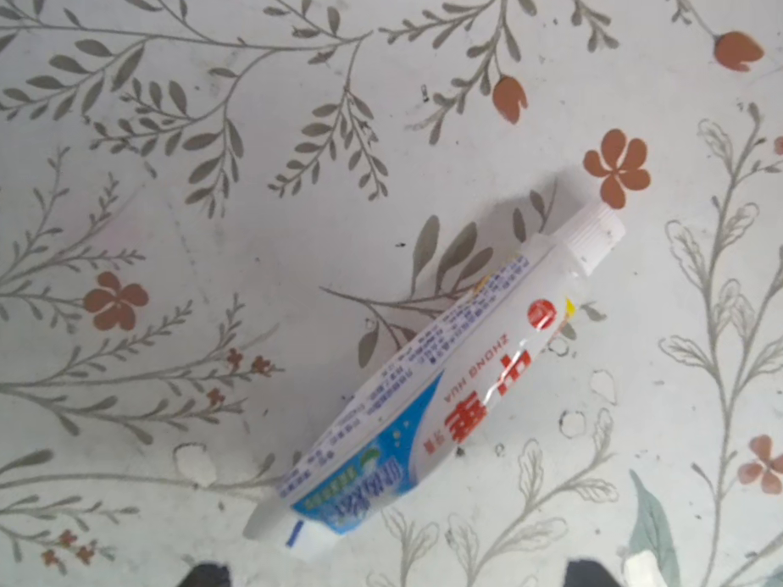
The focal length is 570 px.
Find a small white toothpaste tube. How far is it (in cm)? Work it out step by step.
Location: (448, 375)
Opposite edges: (284, 541), (615, 211)
Size in the image = √((615 - 284)² + (541 - 211)²) = 467 px
Physical size ≈ 10.5 cm
Distance from the camera = focal length · physical size / size in the image = 570 · 10.5 / 467 = 12.8 cm
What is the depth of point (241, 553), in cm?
13.8
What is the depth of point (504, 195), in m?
0.134
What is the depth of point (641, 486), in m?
0.136
